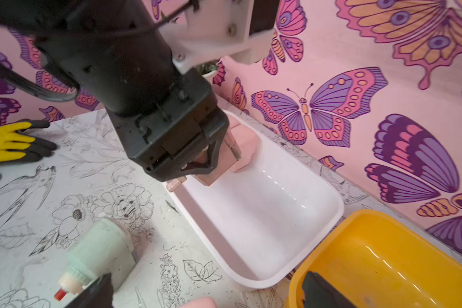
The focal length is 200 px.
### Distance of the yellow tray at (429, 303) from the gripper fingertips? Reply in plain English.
The gap is 0.409m.

